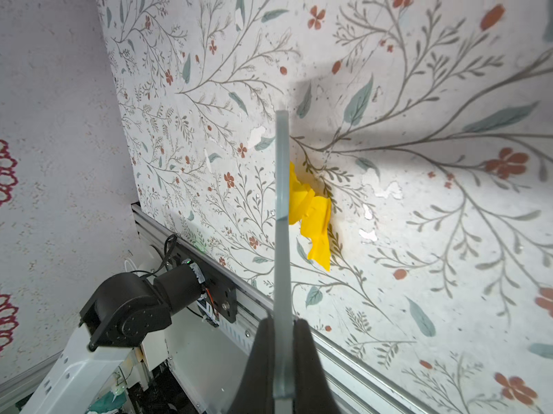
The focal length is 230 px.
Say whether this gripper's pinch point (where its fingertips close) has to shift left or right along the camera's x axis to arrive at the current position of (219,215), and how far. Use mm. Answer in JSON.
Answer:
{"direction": "left", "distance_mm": 80}

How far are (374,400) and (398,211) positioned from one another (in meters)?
0.182

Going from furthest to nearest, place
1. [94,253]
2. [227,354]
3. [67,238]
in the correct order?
[94,253] > [67,238] > [227,354]

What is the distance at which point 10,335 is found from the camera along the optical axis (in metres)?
0.498

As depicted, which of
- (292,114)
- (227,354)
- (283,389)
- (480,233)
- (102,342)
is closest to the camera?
(283,389)

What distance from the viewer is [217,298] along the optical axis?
37.5cm

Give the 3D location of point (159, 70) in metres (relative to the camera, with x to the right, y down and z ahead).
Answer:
(-0.165, -0.182, 0.330)

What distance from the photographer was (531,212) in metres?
0.114

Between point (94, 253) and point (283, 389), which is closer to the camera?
point (283, 389)

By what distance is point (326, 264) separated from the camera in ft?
0.683

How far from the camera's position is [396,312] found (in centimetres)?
18.1

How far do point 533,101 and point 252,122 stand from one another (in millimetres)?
197

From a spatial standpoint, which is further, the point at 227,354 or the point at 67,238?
the point at 67,238

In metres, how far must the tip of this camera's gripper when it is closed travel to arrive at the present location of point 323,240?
0.113

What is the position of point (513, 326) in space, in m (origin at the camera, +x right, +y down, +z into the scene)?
(0.139, 0.066, 0.132)

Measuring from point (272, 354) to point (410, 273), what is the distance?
13.4cm

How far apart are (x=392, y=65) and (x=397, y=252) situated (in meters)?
0.118

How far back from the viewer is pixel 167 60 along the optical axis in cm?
30.8

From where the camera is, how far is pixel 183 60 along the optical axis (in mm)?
286

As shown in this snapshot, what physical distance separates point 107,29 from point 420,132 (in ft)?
1.770

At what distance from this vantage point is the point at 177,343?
0.666 metres

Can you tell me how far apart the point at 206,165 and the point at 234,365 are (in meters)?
0.340

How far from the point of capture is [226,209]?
309 mm

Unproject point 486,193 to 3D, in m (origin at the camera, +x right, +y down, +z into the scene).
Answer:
(0.117, -0.007, 0.124)

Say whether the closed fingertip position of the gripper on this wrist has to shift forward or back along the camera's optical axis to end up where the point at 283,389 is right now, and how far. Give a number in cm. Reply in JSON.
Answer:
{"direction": "back", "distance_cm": 2.6}

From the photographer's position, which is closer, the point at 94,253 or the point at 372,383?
the point at 372,383

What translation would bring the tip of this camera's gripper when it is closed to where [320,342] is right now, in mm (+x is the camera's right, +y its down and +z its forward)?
(46, 87, 155)
